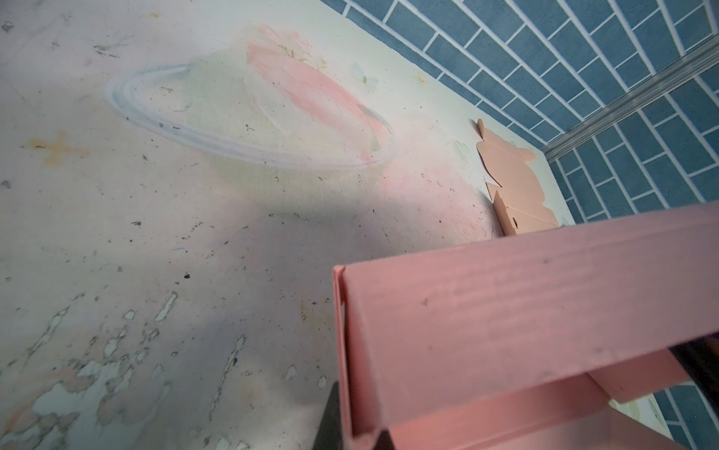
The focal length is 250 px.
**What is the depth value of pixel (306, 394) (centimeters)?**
16.5 cm

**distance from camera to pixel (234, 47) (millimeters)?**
246 mm

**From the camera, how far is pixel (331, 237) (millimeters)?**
222 mm

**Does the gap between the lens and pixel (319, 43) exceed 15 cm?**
yes

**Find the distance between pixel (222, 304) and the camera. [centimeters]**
16.0 cm

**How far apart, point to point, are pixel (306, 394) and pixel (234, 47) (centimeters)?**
29.6 cm

